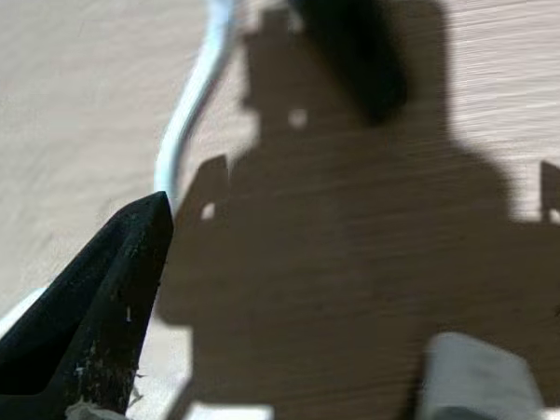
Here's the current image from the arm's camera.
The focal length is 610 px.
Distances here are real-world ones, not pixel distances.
straight-line distance the spot at pixel column 328, row 405 to the spot at pixel column 430, row 285: 5.0 cm.
3D dist the spot at pixel column 250, row 277 to the spot at pixel column 355, row 76: 7.5 cm.
the spot at pixel column 15, row 258 camera range: 21.2 cm.
the spot at pixel column 355, row 76 camera depth: 20.2 cm.
the spot at pixel column 195, row 163 observed depth: 21.1 cm.
the spot at pixel column 487, row 139 distance from viewpoint: 19.7 cm.
viewer distance to the spot at pixel column 250, row 277: 20.0 cm.
the spot at pixel column 328, row 405 range from camera: 18.7 cm.
